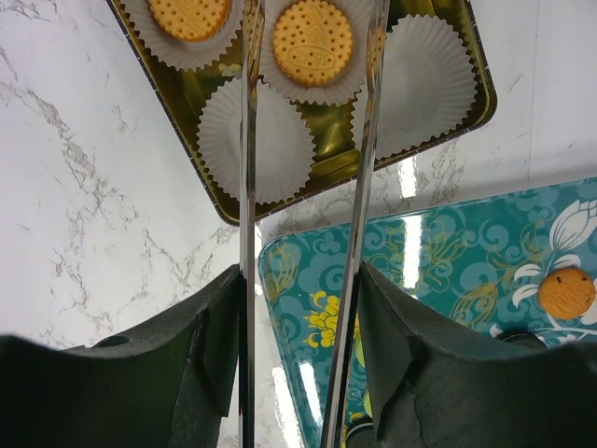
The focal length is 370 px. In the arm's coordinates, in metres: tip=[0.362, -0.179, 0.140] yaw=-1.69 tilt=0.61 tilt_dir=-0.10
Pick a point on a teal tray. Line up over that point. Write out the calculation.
Teal tray: pixel (476, 259)
Spot straight below the gripper: (304, 204)
Error right in the picture ≈ 0.132 m
Error up in the picture ≈ -0.043 m
Picture right, in the arm's axes = (cos(yaw), sin(yaw)) = (cos(-1.69), sin(-1.69)) = (-0.119, -0.993)
Picture up, in the arm's axes = (-sin(yaw), cos(yaw)) = (0.993, -0.119)
Move = error right · picture right + error up · picture up = 0.132 · (-0.119, -0.993) + (-0.043) · (0.993, -0.119) = (-0.058, -0.126) m
Target = tip + move = (0.362, -0.179) + (-0.058, -0.126) = (0.304, -0.305) m
Distance to move = √((-0.058)² + (-0.126)²) = 0.139 m
Lined up before the move (within 0.02 m)? 0.139 ≥ 0.02, so no
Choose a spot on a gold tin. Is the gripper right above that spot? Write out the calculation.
Gold tin: pixel (183, 92)
Spot straight below the gripper: (304, 204)
Error right in the picture ≈ -0.073 m
Error up in the picture ≈ 0.078 m
Picture right, in the arm's axes = (cos(yaw), sin(yaw)) = (cos(-1.69), sin(-1.69)) = (-0.119, -0.993)
Picture up, in the arm's axes = (-sin(yaw), cos(yaw)) = (0.993, -0.119)
Move = error right · picture right + error up · picture up = -0.073 · (-0.119, -0.993) + 0.078 · (0.993, -0.119) = (0.086, 0.063) m
Target = tip + move = (0.362, -0.179) + (0.086, 0.063) = (0.448, -0.116) m
Distance to move = √(0.086² + 0.063²) = 0.107 m
Lined up (within 0.02 m)? 0.107 ≥ 0.02, so no
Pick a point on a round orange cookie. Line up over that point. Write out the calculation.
Round orange cookie: pixel (312, 32)
Spot straight below the gripper: (304, 204)
Error right in the picture ≈ 0.007 m
Error up in the picture ≈ 0.111 m
Picture right, in the arm's axes = (cos(yaw), sin(yaw)) = (cos(-1.69), sin(-1.69)) = (-0.119, -0.993)
Picture up, in the arm's axes = (-sin(yaw), cos(yaw)) = (0.993, -0.119)
Move = error right · picture right + error up · picture up = 0.007 · (-0.119, -0.993) + 0.111 · (0.993, -0.119) = (0.109, -0.020) m
Target = tip + move = (0.362, -0.179) + (0.109, -0.020) = (0.471, -0.199) m
Distance to move = √(0.109² + (-0.020)²) = 0.111 m
Lined up before the move (within 0.02 m)? 0.111 ≥ 0.02, so no
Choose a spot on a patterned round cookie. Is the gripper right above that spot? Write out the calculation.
Patterned round cookie: pixel (191, 21)
Spot straight below the gripper: (304, 204)
Error right in the picture ≈ -0.065 m
Error up in the picture ≈ 0.118 m
Picture right, in the arm's axes = (cos(yaw), sin(yaw)) = (cos(-1.69), sin(-1.69)) = (-0.119, -0.993)
Picture up, in the arm's axes = (-sin(yaw), cos(yaw)) = (0.993, -0.119)
Move = error right · picture right + error up · picture up = -0.065 · (-0.119, -0.993) + 0.118 · (0.993, -0.119) = (0.125, 0.051) m
Target = tip + move = (0.362, -0.179) + (0.125, 0.051) = (0.487, -0.128) m
Distance to move = √(0.125² + 0.051²) = 0.135 m
Lined up (within 0.02 m)? 0.135 ≥ 0.02, so no
